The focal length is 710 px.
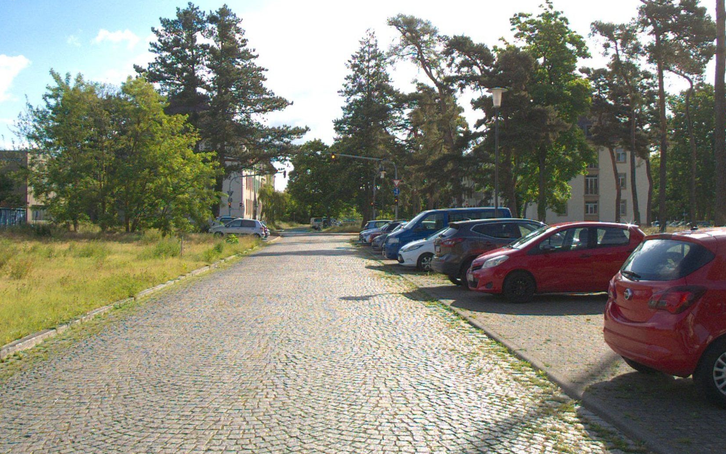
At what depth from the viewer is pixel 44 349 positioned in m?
9.05

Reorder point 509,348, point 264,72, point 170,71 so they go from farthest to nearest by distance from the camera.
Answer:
1. point 264,72
2. point 170,71
3. point 509,348

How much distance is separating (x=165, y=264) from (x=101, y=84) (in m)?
26.9

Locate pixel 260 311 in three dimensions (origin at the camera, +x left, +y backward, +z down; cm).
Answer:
(175, -1213, 138)

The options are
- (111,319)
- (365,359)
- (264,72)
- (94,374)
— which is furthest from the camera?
(264,72)

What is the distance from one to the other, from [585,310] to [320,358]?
6.35 metres

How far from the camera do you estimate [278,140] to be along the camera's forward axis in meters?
68.1

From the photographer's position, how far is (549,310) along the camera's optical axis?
498 inches

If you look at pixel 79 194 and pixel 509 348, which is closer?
pixel 509 348

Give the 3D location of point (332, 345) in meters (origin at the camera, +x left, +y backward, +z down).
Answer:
(0.38, -8.68, 1.38)

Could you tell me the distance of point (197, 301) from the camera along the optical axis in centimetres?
1368

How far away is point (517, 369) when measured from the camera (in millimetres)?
7849

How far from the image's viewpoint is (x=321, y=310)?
12.3 m

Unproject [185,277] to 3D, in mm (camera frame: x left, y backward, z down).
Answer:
(4828, -19285, 1294)

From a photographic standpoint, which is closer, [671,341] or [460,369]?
[671,341]

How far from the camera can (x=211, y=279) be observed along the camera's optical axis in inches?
753

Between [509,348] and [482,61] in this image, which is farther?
[482,61]

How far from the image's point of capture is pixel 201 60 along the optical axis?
63.6m

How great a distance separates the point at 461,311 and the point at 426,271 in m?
10.2

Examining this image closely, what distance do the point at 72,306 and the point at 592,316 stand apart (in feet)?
28.3

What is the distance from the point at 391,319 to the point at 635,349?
4.89 metres

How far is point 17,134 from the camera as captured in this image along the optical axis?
149ft

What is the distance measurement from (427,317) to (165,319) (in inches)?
168
